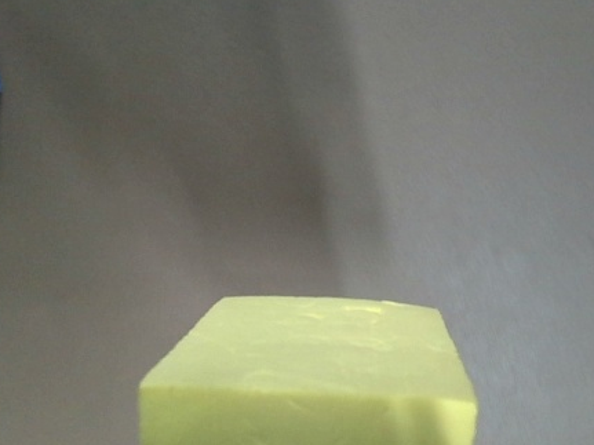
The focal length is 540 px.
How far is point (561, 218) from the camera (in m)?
0.258
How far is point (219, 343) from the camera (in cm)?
12.1
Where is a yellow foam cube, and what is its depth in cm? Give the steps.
Location: (306, 423)
Edges: (141, 428), (474, 428)
Size in pixels = 474 - 141 = 333 px
Physical size ≈ 6.4 cm
Distance = focal length · physical size / size in pixels = 540 · 6.4 / 333 = 10.4 cm
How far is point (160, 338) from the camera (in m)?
0.270
